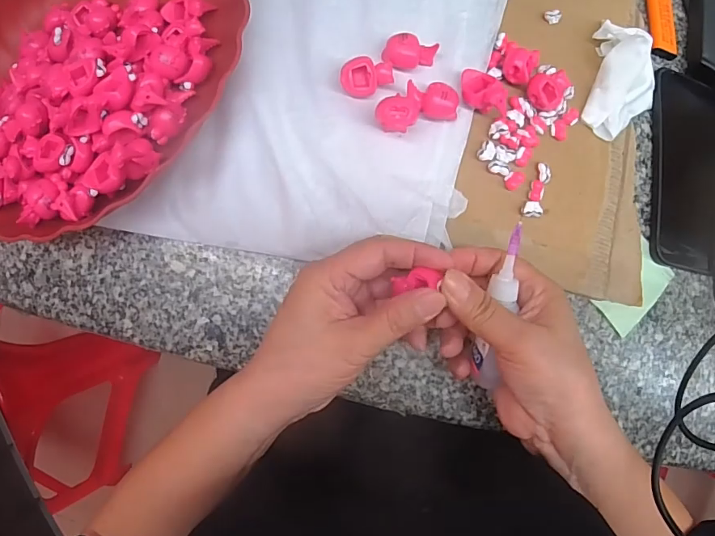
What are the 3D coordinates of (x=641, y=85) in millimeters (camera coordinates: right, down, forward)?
(204, -146, 309)

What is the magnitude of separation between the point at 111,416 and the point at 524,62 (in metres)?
0.944

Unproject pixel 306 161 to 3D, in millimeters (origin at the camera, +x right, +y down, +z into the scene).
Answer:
(-32, -67, 304)

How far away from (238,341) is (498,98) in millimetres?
223

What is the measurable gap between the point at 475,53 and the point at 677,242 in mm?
203

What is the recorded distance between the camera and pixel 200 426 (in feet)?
0.866

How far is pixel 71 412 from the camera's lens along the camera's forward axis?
0.919 m

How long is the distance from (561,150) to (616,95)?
0.064 meters

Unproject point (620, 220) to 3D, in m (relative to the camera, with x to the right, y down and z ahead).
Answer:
(0.187, -0.041, 0.323)

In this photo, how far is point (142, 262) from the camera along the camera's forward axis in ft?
1.030

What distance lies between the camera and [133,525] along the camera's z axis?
25.8 cm

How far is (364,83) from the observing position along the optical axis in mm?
298

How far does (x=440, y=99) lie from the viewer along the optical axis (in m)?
0.290

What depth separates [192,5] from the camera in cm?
28.9

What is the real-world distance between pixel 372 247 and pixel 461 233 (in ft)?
0.254

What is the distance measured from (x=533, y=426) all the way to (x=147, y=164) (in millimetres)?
272

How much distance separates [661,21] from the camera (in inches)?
12.80

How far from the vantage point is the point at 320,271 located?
26.0 centimetres
